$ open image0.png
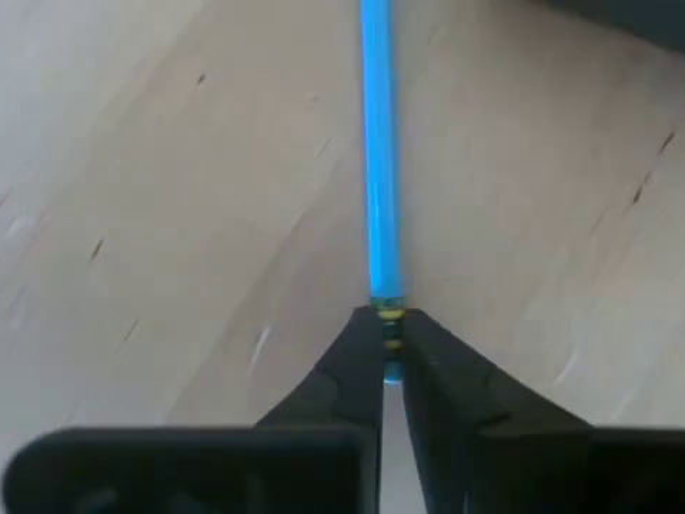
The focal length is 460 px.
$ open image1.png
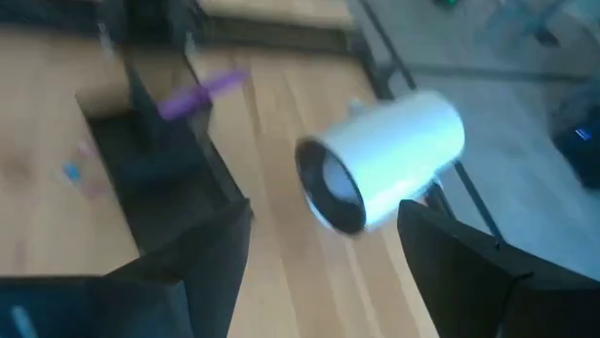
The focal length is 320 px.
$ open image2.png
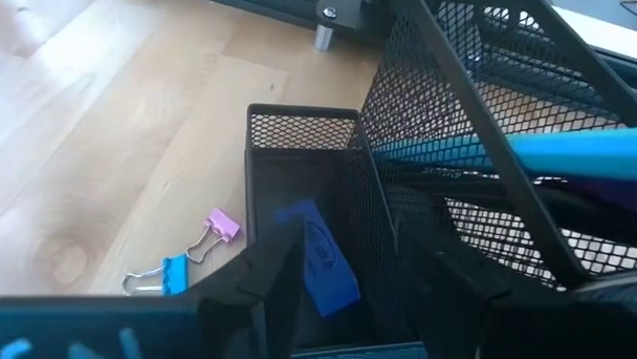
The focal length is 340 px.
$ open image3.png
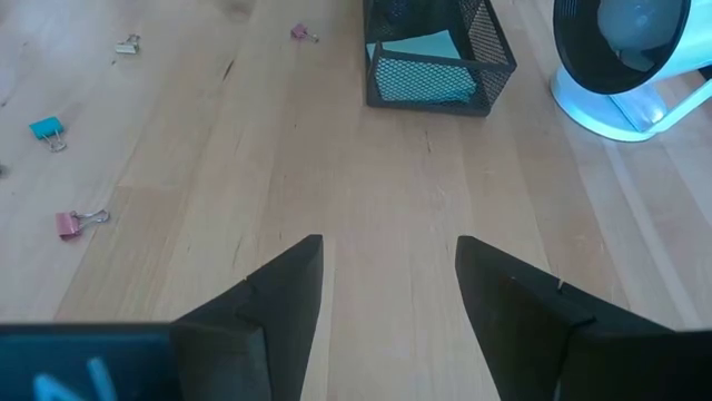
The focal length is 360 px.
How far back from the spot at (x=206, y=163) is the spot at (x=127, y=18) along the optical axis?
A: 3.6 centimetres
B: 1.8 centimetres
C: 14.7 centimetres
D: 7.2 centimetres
D
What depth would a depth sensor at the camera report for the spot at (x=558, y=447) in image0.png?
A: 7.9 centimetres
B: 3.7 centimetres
B
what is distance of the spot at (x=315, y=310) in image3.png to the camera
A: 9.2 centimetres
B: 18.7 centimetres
A
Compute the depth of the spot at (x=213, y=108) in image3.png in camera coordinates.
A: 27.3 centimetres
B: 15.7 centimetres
A
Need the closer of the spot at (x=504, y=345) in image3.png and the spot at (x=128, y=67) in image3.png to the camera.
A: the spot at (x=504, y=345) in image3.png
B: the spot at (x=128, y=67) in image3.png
A
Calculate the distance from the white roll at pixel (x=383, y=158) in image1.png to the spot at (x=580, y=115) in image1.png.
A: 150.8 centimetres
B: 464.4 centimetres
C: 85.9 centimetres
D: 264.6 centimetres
D
